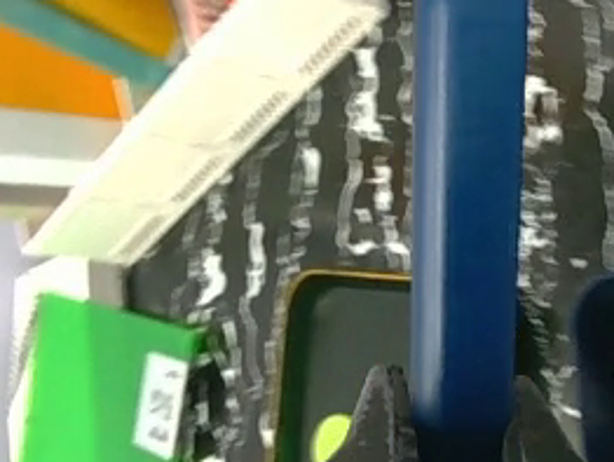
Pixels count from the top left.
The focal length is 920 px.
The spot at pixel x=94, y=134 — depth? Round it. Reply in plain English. Maybe 67 centimeters.
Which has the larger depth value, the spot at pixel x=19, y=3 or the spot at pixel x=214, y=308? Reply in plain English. Probably the spot at pixel x=214, y=308.
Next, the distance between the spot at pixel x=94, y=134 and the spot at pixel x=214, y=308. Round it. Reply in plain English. Roughly 15 centimeters in a straight line.
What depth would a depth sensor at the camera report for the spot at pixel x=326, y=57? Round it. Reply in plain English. That's 62 centimeters.
